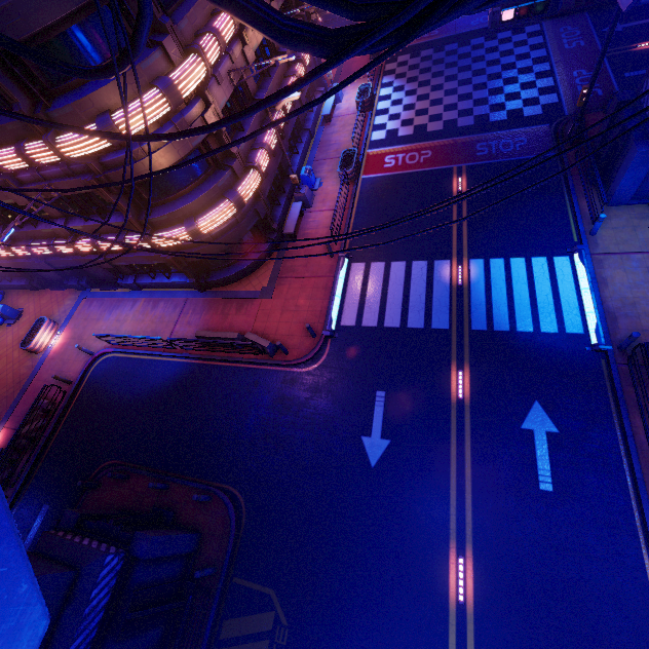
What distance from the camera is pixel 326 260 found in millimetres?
17822

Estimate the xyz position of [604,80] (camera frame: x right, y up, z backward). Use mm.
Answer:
(16245, 14163, -19040)

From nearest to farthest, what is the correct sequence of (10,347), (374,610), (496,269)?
1. (374,610)
2. (496,269)
3. (10,347)

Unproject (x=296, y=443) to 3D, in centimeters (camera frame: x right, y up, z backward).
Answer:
(-116, -488, -1356)

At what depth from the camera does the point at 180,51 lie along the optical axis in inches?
455

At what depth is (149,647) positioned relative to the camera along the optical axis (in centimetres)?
1063

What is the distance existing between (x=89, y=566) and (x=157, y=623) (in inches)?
138

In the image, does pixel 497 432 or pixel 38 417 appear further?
pixel 38 417

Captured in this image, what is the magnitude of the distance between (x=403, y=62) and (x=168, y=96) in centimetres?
2340

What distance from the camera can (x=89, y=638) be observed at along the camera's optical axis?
9239 millimetres

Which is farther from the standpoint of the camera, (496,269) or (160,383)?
(160,383)

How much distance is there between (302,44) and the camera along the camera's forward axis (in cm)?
263

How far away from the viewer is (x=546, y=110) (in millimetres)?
19134

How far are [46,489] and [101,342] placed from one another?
307 inches

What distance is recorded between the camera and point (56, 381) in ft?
62.0

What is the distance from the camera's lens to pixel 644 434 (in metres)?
10.5

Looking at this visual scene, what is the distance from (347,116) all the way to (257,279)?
15.2 metres

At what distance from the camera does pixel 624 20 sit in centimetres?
2126

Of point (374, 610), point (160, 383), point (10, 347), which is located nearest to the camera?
point (374, 610)

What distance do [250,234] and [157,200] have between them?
497 centimetres

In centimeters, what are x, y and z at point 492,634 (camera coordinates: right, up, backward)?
(475, -875, -936)

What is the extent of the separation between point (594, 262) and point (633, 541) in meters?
10.0

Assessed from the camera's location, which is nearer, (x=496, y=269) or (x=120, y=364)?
(x=496, y=269)
